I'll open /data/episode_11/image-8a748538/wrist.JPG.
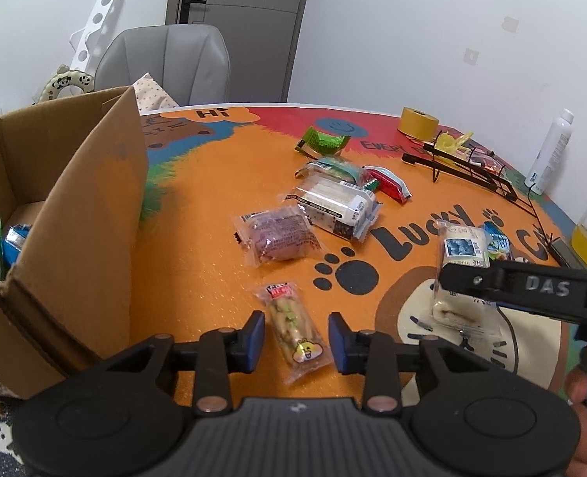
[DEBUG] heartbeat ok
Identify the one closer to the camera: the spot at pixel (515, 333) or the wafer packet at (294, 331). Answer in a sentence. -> The wafer packet at (294, 331) is closer to the camera.
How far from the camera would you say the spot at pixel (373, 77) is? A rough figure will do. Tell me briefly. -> Somewhere near 115 cm.
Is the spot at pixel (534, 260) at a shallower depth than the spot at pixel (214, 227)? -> No
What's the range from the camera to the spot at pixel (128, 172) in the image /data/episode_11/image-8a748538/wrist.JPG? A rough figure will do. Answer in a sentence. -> Its depth is about 16 cm.
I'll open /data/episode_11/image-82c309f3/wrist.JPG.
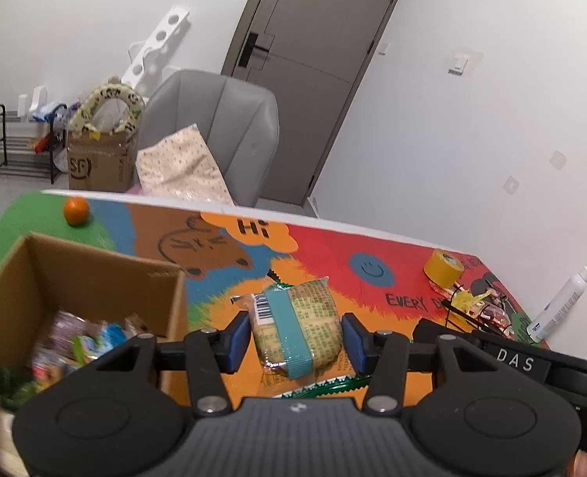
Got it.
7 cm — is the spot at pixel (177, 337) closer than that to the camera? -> No
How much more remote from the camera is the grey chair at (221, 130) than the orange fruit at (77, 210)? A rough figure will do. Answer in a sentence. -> I'd say 61 cm.
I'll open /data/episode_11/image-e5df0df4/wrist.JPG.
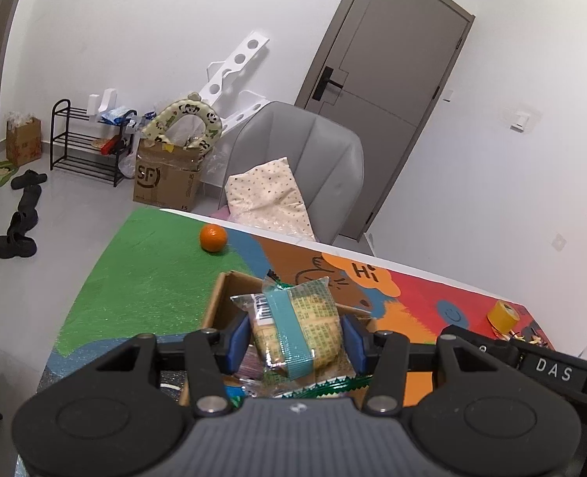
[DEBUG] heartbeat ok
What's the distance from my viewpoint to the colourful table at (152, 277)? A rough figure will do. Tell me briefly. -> 34 cm, roughly.
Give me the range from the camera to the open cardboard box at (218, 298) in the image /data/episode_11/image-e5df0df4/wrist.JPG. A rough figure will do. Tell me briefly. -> Around 24 cm.
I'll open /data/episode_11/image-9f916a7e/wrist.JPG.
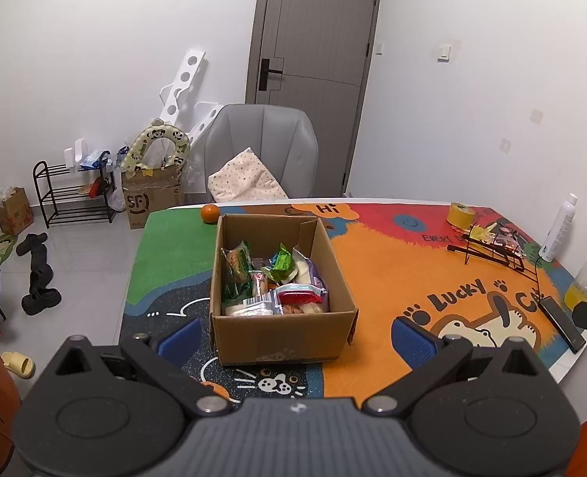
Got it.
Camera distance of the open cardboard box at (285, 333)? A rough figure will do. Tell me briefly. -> 29 cm or so.
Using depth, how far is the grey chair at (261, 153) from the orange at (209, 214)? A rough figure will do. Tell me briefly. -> approx 71 cm
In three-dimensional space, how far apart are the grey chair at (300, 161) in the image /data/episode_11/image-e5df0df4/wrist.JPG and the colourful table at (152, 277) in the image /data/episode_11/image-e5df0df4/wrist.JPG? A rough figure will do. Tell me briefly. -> About 81 cm apart.
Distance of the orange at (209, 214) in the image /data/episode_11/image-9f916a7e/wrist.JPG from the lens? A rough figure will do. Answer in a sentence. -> It's roughly 60 cm from the lens.
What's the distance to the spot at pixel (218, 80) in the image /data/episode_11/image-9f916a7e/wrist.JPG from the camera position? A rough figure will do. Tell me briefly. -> Roughly 173 cm from the viewpoint.
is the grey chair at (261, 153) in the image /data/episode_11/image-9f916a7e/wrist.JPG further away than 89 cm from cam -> Yes
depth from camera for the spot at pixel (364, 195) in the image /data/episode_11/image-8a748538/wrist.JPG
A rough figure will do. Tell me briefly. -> Looks like 25 cm.
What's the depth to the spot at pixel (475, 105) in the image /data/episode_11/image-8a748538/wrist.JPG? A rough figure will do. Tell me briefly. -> 74 cm, roughly.
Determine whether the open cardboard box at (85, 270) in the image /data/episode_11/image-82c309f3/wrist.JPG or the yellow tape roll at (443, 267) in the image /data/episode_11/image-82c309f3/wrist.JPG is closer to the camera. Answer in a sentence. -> Pretty sure it's the open cardboard box.
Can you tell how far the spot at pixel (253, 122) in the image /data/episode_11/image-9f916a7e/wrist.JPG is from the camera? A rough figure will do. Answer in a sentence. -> That's 117 cm.
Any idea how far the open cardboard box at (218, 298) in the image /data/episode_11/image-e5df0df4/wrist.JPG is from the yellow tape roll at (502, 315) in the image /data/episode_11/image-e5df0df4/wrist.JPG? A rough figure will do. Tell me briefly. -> About 66 cm apart.
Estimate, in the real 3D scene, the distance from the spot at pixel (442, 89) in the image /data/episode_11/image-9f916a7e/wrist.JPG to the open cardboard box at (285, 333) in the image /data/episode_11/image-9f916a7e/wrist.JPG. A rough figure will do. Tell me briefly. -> About 149 cm apart.
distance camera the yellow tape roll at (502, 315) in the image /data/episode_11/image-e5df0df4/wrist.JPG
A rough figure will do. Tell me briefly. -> Around 55 cm.
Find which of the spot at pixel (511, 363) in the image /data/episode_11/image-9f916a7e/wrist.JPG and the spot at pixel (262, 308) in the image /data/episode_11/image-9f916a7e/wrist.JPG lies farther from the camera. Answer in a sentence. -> I think the spot at pixel (262, 308) in the image /data/episode_11/image-9f916a7e/wrist.JPG.
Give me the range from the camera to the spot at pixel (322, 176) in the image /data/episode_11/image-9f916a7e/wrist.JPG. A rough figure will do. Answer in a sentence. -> It's 235 cm away.
